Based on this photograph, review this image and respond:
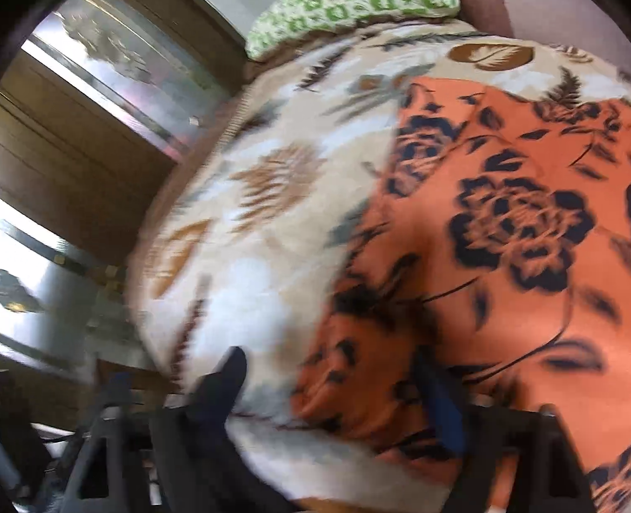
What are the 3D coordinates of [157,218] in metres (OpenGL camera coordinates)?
(-0.312, 0.080, -0.438)

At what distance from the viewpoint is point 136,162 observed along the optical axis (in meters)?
0.682

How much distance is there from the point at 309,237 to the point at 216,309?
0.111m

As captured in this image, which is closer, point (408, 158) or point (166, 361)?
point (408, 158)

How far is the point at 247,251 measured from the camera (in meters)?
0.234

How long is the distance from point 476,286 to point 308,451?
0.143 meters

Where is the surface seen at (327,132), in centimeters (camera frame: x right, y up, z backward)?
(1.2, 14.5, -27.4)

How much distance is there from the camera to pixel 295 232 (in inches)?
8.38

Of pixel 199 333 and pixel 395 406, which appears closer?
pixel 395 406

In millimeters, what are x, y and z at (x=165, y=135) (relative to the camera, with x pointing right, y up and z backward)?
(-538, 443, -736)

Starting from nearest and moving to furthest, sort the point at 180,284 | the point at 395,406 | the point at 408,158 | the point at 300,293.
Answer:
the point at 395,406 → the point at 408,158 → the point at 300,293 → the point at 180,284

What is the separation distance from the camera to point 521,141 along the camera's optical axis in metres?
0.106

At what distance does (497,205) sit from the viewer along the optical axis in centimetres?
10.1

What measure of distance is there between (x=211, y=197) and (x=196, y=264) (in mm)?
113

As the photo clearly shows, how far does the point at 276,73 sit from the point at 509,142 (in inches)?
19.40

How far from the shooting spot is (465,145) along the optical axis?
0.122 metres

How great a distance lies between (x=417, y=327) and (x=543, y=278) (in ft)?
0.216

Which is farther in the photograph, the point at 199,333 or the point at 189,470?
the point at 199,333

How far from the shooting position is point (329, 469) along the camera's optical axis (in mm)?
121

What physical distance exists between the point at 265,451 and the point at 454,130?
0.254 m

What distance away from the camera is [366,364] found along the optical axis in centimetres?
10.5

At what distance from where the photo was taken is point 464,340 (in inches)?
3.76

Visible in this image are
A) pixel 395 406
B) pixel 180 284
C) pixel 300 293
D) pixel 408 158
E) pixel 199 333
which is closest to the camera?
pixel 395 406
